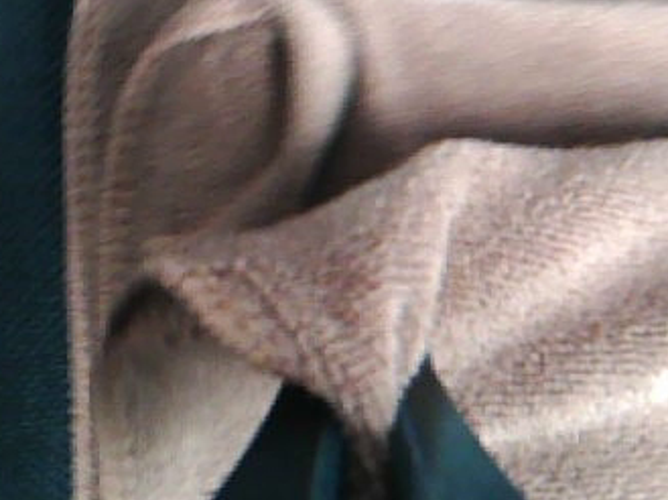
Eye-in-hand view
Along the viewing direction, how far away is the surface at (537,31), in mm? Roughly 182 millimetres.
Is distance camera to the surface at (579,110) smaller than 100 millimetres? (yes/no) No
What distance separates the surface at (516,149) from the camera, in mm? I'd estimate 176 millimetres.
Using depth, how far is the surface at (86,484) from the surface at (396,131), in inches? I get 3.0 inches.
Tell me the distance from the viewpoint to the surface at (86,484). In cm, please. The surface at (86,484) sits about 15.7 centimetres away.
